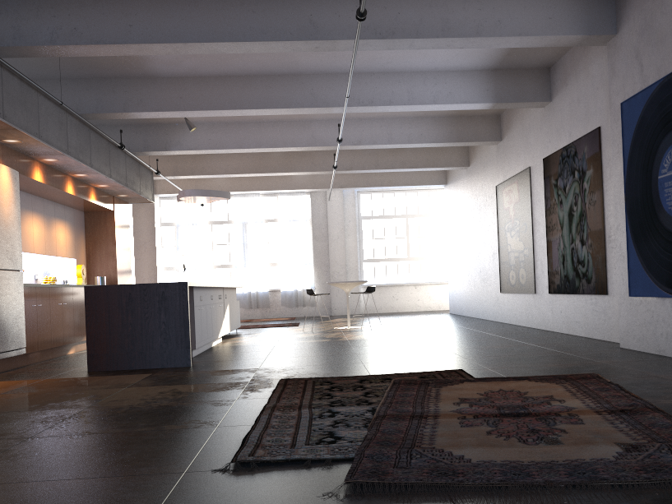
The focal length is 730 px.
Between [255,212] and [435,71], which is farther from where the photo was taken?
[255,212]

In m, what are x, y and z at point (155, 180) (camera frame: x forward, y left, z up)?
(19.32, 4.71, 1.86)

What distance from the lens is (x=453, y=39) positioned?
8.02m

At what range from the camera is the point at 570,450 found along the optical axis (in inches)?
126

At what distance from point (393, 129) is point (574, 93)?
440 cm

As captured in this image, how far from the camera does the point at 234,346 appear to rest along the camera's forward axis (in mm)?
11030

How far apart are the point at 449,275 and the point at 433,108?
9102mm

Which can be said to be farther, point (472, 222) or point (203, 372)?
point (472, 222)

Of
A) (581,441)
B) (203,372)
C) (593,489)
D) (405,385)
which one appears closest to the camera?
(593,489)

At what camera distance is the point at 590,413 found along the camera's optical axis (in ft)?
13.3

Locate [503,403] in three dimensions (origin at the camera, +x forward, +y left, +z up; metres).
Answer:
(4.57, -1.07, -0.97)

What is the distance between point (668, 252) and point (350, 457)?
4.83m

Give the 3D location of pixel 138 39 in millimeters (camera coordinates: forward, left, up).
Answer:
(7855, 2070, 2223)

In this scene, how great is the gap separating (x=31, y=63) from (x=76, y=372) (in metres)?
4.36

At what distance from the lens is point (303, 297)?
2192 centimetres

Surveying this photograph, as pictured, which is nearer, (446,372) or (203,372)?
(446,372)

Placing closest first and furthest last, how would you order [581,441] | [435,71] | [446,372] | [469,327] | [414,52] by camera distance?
[581,441] < [446,372] < [414,52] < [435,71] < [469,327]

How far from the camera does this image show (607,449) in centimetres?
318

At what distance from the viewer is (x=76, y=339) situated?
443 inches

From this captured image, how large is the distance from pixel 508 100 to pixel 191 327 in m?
5.68

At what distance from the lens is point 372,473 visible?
9.72 ft

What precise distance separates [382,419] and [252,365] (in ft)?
13.3

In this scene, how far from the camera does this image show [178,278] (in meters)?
21.8
